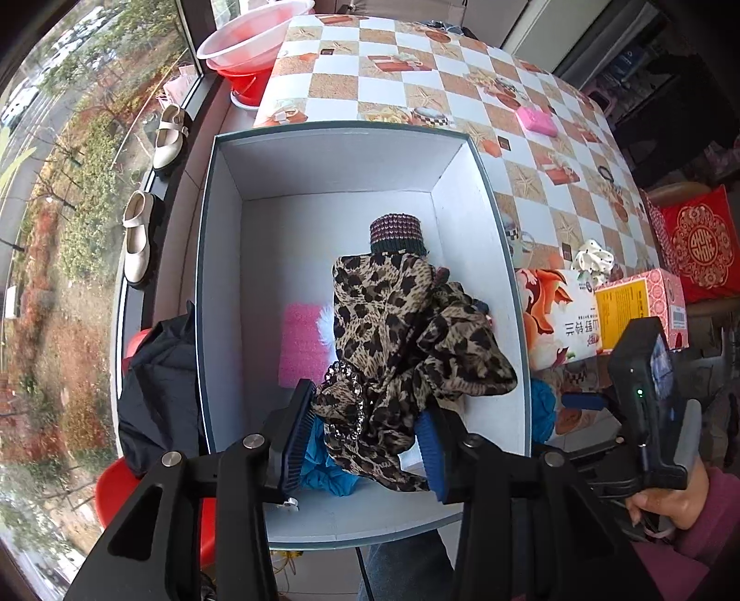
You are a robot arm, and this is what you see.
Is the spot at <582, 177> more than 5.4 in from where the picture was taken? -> yes
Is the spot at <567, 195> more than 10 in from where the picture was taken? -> yes
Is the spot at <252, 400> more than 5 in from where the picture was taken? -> yes
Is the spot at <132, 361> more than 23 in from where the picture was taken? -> no
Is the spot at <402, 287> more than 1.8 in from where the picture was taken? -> yes
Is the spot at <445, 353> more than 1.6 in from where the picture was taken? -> yes
